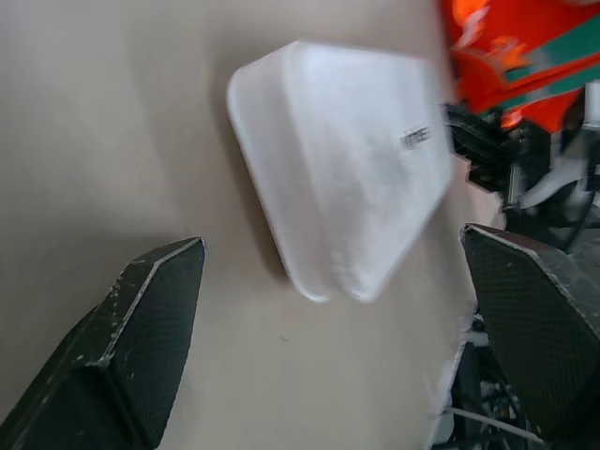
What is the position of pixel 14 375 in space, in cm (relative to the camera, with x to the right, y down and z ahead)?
(-5.4, 2.8, 6.9)

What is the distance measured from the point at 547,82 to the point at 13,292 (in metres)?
0.460

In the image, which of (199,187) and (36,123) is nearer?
(36,123)

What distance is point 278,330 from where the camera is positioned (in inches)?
5.16

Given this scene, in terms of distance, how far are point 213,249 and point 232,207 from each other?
0.016m

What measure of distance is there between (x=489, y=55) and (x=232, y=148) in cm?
39.9

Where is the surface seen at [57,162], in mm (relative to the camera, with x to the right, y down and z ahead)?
(-54, -14, 82)

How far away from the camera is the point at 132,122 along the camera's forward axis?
97mm

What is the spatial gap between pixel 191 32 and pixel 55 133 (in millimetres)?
57

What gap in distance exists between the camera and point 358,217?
125 millimetres

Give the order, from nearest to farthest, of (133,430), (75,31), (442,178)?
1. (133,430)
2. (75,31)
3. (442,178)

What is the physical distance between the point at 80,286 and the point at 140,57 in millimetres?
64

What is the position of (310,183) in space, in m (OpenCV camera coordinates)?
(0.003, -0.013, 0.108)

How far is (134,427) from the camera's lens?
0.203 feet

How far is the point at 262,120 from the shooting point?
0.362 feet

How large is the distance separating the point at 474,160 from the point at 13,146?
318mm

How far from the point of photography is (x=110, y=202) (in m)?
0.090

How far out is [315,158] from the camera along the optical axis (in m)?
0.108

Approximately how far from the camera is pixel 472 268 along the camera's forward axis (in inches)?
3.66

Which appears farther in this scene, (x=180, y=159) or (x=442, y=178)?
(x=442, y=178)

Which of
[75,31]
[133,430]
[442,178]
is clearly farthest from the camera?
[442,178]

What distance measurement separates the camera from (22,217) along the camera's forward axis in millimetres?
75
